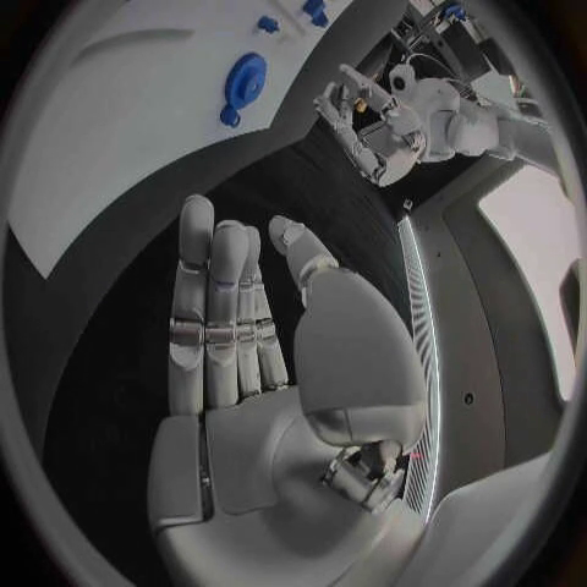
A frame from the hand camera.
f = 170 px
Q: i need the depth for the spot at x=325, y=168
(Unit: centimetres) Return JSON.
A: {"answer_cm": 140.4}
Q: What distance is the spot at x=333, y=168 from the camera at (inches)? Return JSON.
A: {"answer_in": 58.7}
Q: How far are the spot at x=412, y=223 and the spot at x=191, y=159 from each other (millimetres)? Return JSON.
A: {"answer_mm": 3078}
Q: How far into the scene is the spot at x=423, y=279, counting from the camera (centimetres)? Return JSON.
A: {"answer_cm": 167.6}
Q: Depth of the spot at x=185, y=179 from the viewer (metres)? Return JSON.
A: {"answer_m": 0.187}
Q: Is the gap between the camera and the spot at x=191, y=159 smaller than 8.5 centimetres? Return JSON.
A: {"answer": false}
